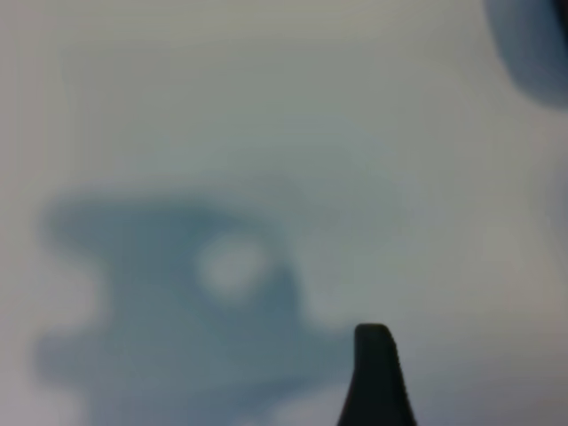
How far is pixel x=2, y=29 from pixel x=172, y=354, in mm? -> I'd say 229mm.
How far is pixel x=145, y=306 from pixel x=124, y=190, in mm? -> I'd say 71mm.
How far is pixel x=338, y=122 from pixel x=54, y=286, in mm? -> I'd say 197mm.
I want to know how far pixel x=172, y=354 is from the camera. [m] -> Roughly 0.26m from the viewpoint.
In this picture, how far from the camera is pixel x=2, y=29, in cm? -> Its depth is about 29cm.
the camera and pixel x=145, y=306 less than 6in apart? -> no
